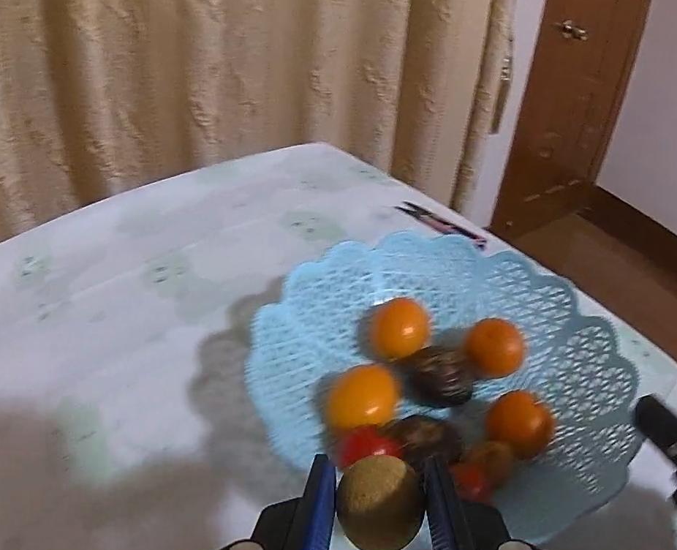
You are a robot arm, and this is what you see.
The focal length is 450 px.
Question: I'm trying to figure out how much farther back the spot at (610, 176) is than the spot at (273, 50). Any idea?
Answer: ~133.0 centimetres.

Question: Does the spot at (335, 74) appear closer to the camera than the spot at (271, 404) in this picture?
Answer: No.

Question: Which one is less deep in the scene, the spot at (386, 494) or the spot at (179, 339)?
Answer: The spot at (386, 494).

